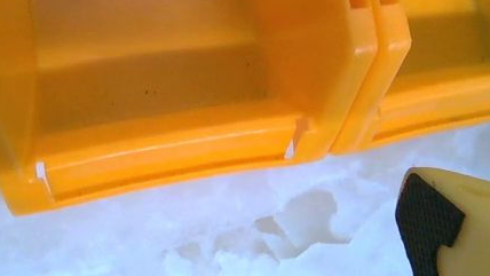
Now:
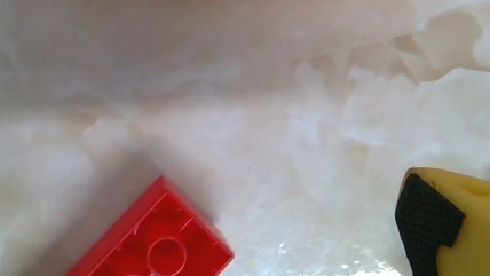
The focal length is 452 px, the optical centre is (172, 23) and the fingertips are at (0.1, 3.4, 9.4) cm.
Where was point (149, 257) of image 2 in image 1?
out of view
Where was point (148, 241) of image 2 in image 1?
out of view
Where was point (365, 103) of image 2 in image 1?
out of view
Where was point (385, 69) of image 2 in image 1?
[248, 251]
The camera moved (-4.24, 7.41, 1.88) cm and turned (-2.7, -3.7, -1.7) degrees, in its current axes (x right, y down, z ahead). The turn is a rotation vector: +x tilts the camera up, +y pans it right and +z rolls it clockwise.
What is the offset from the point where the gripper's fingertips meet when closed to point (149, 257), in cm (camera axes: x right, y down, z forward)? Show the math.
Same point in image 1: out of view, so can't triangulate
Depth by eye ≈ 14.4 cm
Right of the camera = (x − centre x) × depth ÷ focal length = (149 − 172) × 14.4 ÷ 452 = -0.7 cm
Down from the camera = (y − centre y) × depth ÷ focal length = (257 − 23) × 14.4 ÷ 452 = 7.5 cm
From the fingertips = (right, down, depth) − fingertips = (-0.7, 7.5, 14.4) − (0.1, 3.4, 9.4) = (-0.8, 4.1, 5.0) cm
Between the fingers? no
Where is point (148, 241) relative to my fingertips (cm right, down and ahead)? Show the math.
Same point in image 1: out of view, so can't triangulate
Depth by eye ≈ 14.4 cm
Right of the camera = (x − centre x) × depth ÷ focal length = (148 − 172) × 14.4 ÷ 452 = -0.8 cm
Down from the camera = (y − centre y) × depth ÷ focal length = (241 − 23) × 14.4 ÷ 452 = 6.9 cm
From the fingertips = (right, down, depth) − fingertips = (-0.8, 6.9, 14.4) − (0.1, 3.4, 9.4) = (-0.9, 3.5, 5.0) cm
Between the fingers? no
